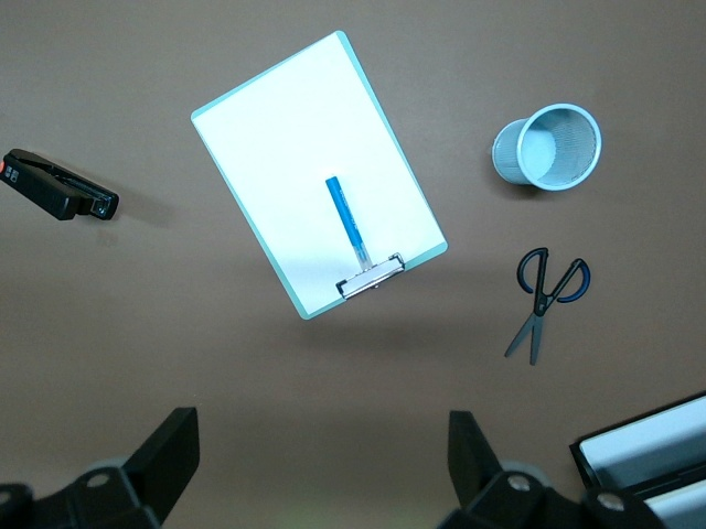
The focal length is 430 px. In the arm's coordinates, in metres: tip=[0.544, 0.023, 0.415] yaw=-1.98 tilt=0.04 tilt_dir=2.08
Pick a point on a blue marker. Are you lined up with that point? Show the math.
Blue marker: pixel (344, 219)
Going straight down, the gripper lands at: (352, 264)
Error right in the picture ~ -0.009 m
Error up in the picture ~ 0.060 m
Picture right, in the arm's axes = (cos(yaw), sin(yaw)) = (cos(-1.98), sin(-1.98)) = (-0.398, -0.917)
Picture up, in the arm's axes = (-sin(yaw), cos(yaw)) = (0.917, -0.398)
Move = error right * picture right + error up * picture up = -0.009 * (-0.398, -0.917) + 0.060 * (0.917, -0.398) = (0.059, -0.016) m
New position = tip + move = (0.544, 0.023) + (0.059, -0.016) = (0.603, 0.007) m
Distance to move = sqrt(0.059**2 + (-0.016)**2) = 0.061 m
Lined up (within 0.02 m)? 0.061 >= 0.02, so no
